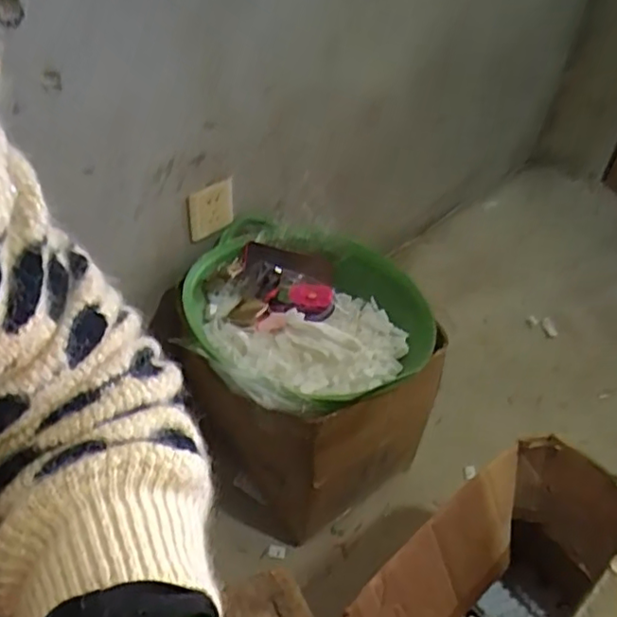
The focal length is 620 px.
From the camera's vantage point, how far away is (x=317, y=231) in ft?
3.556

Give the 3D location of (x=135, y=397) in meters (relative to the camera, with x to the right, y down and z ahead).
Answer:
(-0.078, 0.040, 0.279)

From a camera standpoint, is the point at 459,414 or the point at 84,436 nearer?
the point at 84,436

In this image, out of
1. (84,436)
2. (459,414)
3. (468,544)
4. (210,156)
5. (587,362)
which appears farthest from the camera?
(587,362)

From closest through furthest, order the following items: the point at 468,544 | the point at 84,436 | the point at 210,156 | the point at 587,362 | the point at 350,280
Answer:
1. the point at 84,436
2. the point at 468,544
3. the point at 210,156
4. the point at 350,280
5. the point at 587,362

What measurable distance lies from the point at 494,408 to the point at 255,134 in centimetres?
75.3

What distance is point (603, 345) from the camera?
141.5 centimetres

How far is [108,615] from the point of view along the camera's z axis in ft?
0.642

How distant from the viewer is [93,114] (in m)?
0.782

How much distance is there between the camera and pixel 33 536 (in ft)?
0.782

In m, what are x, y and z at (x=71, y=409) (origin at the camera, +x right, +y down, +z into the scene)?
(-0.102, 0.043, 0.266)

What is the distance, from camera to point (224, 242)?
1.030 meters

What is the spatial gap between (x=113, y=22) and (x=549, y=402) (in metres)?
1.074

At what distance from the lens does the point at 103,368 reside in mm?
278

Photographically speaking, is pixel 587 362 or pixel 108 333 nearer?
pixel 108 333

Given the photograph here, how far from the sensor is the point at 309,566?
101.3cm

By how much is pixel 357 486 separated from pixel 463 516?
23.3 cm

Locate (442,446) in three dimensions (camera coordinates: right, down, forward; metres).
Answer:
(0.251, 0.258, 1.166)

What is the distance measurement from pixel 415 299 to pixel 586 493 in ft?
1.241

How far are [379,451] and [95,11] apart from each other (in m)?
0.698

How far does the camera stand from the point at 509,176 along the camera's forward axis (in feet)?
6.579

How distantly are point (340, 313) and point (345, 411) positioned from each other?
217 mm

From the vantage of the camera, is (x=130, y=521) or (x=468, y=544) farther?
(x=468, y=544)
